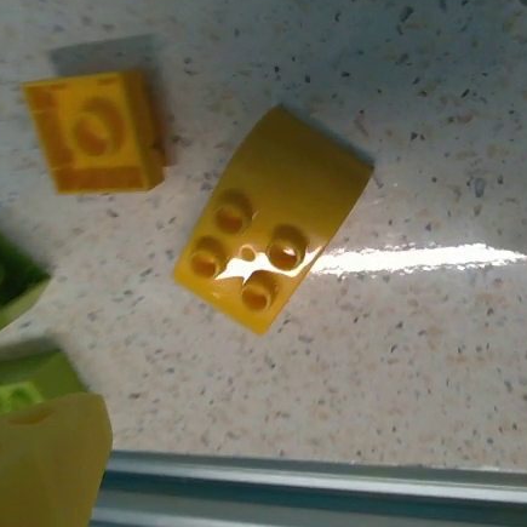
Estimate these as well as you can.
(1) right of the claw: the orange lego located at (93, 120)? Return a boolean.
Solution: false
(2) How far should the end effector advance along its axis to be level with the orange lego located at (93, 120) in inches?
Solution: approximately 2.4 in
